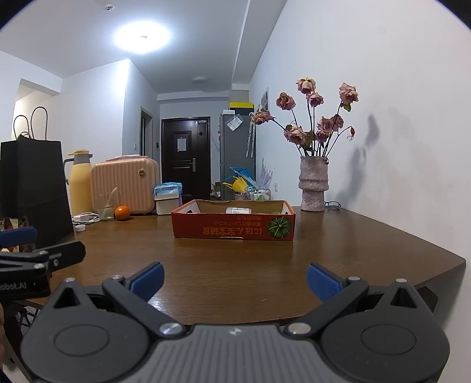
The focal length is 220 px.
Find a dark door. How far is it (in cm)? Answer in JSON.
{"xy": [186, 156], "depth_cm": 493.8}
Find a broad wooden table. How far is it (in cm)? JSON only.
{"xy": [235, 265], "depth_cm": 42.1}
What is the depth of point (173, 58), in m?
2.704
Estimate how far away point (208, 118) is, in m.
4.800
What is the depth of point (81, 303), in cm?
6.1
